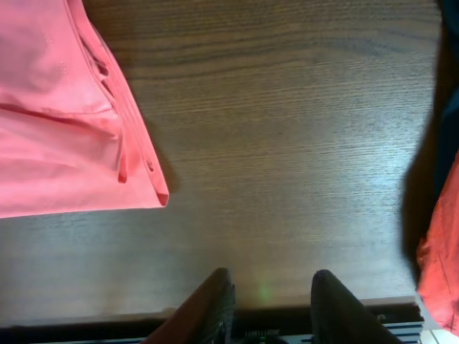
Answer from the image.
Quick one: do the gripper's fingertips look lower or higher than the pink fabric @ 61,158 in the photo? lower
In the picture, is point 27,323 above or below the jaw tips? below
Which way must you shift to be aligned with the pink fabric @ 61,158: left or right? left
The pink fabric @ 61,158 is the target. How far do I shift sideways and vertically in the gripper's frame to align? left by 0.184 m / down by 0.030 m
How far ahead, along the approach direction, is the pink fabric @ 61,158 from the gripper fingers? 0.177 m
